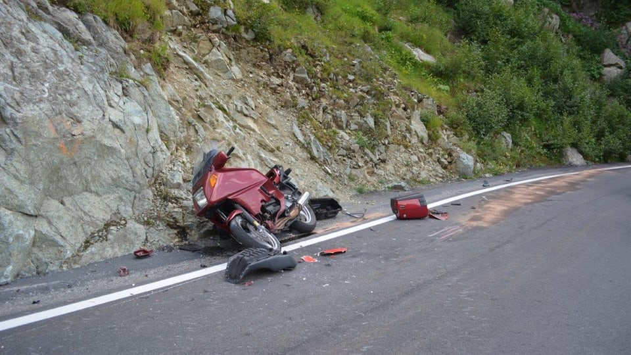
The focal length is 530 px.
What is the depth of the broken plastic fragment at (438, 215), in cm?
896.9
